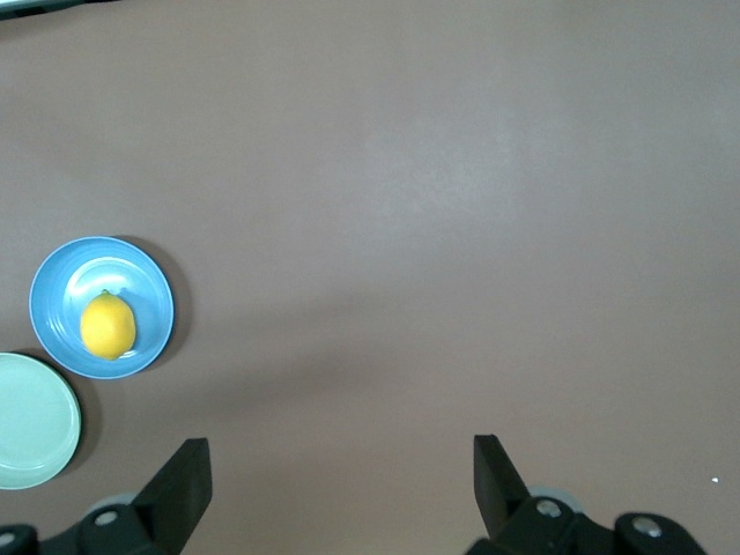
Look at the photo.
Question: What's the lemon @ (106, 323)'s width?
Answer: 3.0 inches wide.

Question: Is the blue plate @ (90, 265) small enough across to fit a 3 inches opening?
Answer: No

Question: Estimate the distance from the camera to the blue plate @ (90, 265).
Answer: About 24.4 inches.

